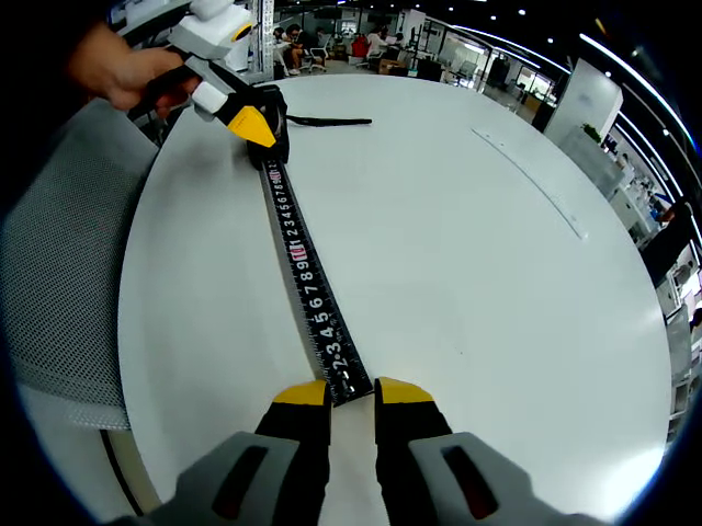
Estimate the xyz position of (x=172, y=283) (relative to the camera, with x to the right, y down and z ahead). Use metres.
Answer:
(-0.144, 0.010, 0.143)

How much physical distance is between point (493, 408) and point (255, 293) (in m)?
0.18

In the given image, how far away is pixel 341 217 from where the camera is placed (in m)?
0.19

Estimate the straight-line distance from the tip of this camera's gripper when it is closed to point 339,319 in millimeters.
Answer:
37

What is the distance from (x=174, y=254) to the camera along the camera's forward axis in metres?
0.16

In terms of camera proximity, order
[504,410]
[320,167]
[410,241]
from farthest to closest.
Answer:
1. [320,167]
2. [410,241]
3. [504,410]

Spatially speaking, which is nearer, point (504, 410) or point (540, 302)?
point (504, 410)

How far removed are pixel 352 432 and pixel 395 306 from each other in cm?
8.6

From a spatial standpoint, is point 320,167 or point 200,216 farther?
point 320,167

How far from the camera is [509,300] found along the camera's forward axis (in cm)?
16.3

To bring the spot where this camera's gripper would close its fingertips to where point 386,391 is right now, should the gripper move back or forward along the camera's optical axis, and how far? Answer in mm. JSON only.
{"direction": "back", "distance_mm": 35}

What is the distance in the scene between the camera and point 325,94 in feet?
1.22

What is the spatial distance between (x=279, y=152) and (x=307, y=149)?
47 millimetres

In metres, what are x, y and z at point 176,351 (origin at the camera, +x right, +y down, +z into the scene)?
(-0.123, 0.055, 0.118)

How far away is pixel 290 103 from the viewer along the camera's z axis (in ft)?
1.11

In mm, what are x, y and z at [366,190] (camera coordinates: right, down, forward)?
(12, -77, 210)

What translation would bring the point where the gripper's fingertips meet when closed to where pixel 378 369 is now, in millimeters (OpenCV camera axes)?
(11, -2, 5)

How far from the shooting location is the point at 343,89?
40.3 centimetres

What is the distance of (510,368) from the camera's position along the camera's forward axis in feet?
0.44

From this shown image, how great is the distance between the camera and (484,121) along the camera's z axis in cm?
41.8

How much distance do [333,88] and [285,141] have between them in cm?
34.8

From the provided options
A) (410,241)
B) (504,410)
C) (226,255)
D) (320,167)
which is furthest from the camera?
(320,167)

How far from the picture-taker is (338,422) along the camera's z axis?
112 mm

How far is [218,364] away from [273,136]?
0.21 m

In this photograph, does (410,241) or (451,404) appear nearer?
(451,404)

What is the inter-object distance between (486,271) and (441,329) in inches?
2.87

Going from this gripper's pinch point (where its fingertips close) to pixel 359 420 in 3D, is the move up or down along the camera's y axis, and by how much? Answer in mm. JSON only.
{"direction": "down", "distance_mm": 24}
